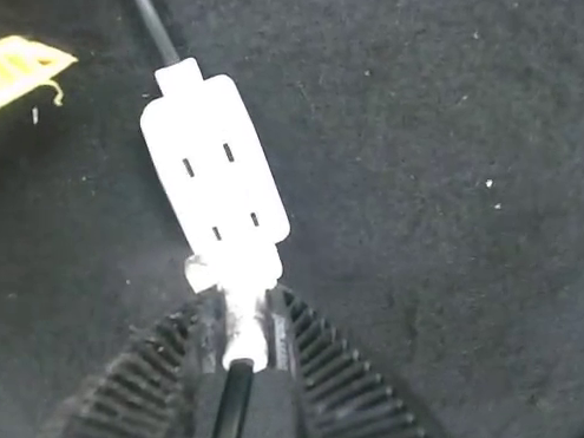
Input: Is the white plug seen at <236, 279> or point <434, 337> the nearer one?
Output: The white plug seen at <236, 279>
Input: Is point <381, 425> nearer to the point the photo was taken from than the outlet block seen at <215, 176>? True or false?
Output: True
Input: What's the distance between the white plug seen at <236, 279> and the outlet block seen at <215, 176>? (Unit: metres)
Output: Around 0.030 m
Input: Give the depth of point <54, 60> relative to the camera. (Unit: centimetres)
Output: Around 11.3 cm
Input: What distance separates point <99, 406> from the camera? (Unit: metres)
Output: Around 0.089 m
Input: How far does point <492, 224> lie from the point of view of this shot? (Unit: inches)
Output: Around 7.0 in
